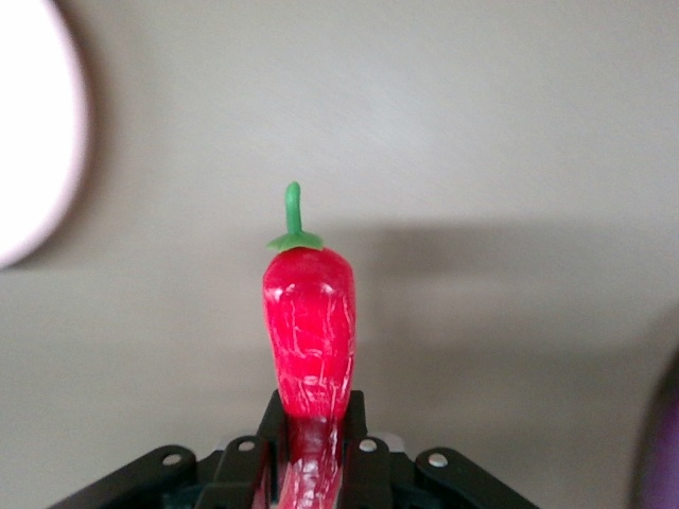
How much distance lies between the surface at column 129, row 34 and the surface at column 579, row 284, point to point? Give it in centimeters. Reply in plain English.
The 3D distance between the surface at column 129, row 34 and the surface at column 579, row 284 comes to 28.2 centimeters.

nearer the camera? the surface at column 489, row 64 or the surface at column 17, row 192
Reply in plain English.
Comparing how far the surface at column 489, row 64 and the surface at column 17, row 192 are from the camera, the nearer is the surface at column 489, row 64.

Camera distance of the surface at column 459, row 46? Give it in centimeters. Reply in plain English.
The estimated depth of the surface at column 459, row 46 from the camera is 20.7 centimeters.

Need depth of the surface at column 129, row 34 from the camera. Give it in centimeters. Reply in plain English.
The z-distance from the camera to the surface at column 129, row 34 is 22.5 centimeters.

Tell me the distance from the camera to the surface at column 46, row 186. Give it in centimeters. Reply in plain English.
The distance between the lens and the surface at column 46, row 186 is 23.2 centimeters.

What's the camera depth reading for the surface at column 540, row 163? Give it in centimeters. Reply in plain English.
The surface at column 540, row 163 appears at a camera distance of 21.3 centimeters.

